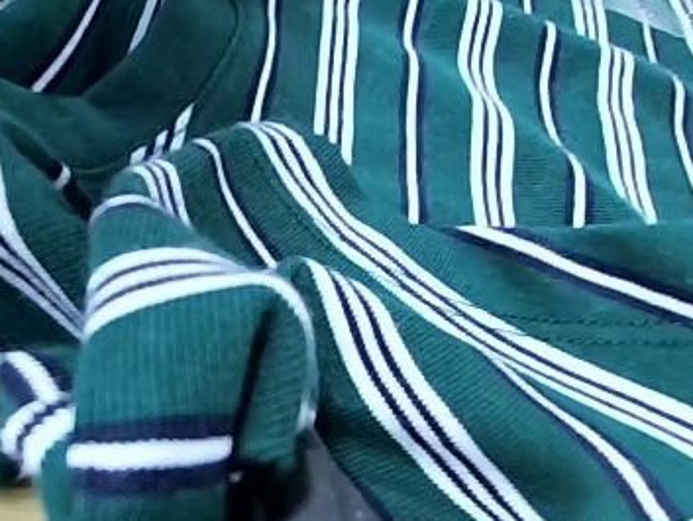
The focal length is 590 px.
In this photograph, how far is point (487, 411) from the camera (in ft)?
0.35

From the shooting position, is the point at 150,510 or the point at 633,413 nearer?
the point at 150,510

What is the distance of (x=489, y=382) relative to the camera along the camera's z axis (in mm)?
111

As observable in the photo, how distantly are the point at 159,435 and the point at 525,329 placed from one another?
0.09 metres

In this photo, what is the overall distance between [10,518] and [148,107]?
0.313ft

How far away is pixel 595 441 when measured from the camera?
11.4 cm

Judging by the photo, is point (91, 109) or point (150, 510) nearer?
point (150, 510)

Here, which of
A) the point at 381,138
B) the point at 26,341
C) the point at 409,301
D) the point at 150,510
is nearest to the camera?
the point at 150,510

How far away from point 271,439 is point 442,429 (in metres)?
0.04

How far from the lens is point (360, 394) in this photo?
10.0 centimetres

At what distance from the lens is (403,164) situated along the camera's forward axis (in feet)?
0.50

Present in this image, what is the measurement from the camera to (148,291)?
66 millimetres

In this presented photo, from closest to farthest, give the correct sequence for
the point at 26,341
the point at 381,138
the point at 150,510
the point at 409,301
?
the point at 150,510, the point at 26,341, the point at 409,301, the point at 381,138

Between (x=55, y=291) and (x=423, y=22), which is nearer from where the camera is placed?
(x=55, y=291)

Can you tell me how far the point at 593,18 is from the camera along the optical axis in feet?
0.74

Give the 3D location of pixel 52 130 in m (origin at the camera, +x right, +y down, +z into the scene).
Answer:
(-0.060, -0.027, 0.119)

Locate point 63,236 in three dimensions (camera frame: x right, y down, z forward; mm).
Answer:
(-48, -5, 97)

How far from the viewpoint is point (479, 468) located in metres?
0.10

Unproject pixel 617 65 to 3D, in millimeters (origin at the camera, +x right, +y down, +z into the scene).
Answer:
(77, -55, 204)

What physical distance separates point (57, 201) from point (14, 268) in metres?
0.01

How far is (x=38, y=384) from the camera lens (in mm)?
75

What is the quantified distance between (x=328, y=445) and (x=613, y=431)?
54 millimetres

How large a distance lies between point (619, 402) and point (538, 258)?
3.2cm
